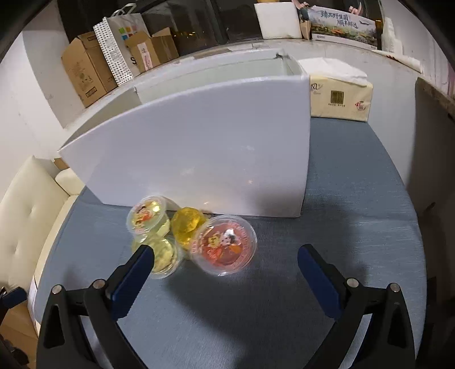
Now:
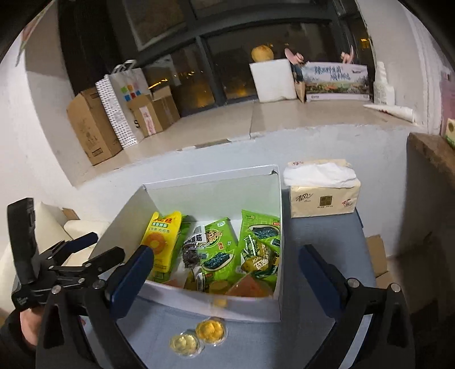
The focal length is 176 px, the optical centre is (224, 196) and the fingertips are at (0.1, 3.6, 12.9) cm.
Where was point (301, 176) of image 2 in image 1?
[307, 67]
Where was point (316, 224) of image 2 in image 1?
[327, 123]
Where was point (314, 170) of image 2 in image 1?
[321, 62]
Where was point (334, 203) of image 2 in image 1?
[347, 102]
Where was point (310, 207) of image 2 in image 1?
[320, 102]
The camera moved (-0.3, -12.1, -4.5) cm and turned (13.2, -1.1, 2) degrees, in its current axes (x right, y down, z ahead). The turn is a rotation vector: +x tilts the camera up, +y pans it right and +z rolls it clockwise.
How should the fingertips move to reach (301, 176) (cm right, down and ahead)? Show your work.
In image 1: (307, 67)
Lens distortion: too large to triangulate
Estimated depth ≈ 27.1 cm
Right of the camera ≈ 12.8 cm
Down from the camera ≈ -3.2 cm
From the fingertips = (right, down, depth) − fingertips = (12.8, -3.2, 27.1) − (0.1, 3.6, 12.9) = (12.7, -6.8, 14.2) cm
Between the fingers? no
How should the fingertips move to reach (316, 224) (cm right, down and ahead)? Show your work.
In image 1: (327, 123)
Lens distortion: too large to triangulate
Estimated depth ≈ 29.3 cm
Right of the camera ≈ 17.1 cm
Down from the camera ≈ 5.2 cm
From the fingertips = (right, down, depth) − fingertips = (17.1, 5.2, 29.3) − (0.1, 3.6, 12.9) = (17.0, 1.6, 16.4) cm
Between the fingers? no
